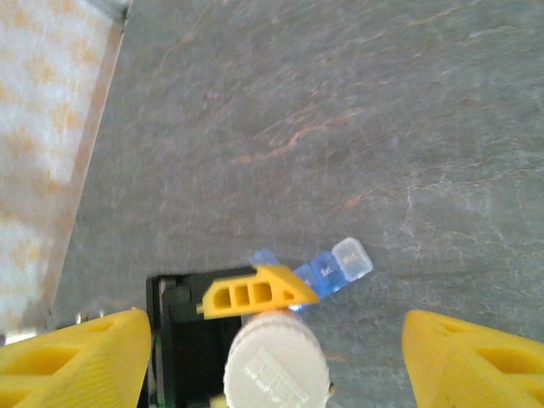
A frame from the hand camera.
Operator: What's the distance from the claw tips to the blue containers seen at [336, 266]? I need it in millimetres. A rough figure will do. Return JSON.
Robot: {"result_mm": 263}
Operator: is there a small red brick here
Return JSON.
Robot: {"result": false}
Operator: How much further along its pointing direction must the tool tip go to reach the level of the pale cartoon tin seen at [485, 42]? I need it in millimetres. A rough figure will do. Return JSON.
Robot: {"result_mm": null}
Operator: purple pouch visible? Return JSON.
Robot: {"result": false}
